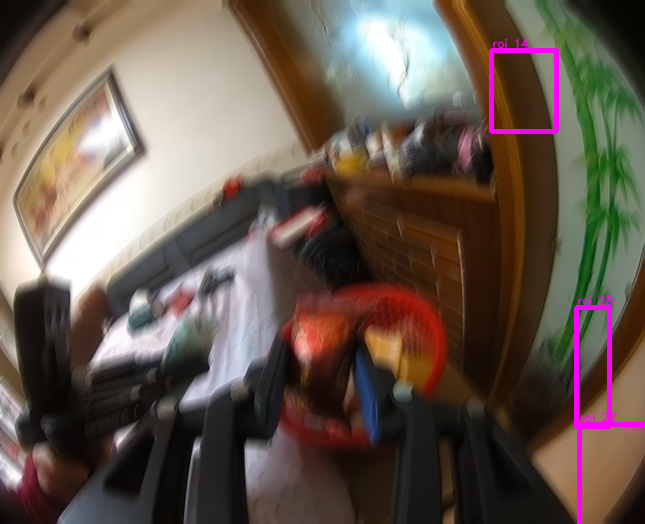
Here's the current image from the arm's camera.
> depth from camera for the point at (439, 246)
51.3 centimetres.
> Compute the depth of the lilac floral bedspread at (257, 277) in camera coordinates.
57.0 centimetres.
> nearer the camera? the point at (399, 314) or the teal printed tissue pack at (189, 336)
The teal printed tissue pack at (189, 336).
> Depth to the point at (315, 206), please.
144.5 centimetres.
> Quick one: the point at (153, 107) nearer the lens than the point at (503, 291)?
No.
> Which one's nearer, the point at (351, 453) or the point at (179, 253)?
The point at (351, 453).
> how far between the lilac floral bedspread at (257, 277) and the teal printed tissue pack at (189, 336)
41.0 centimetres.
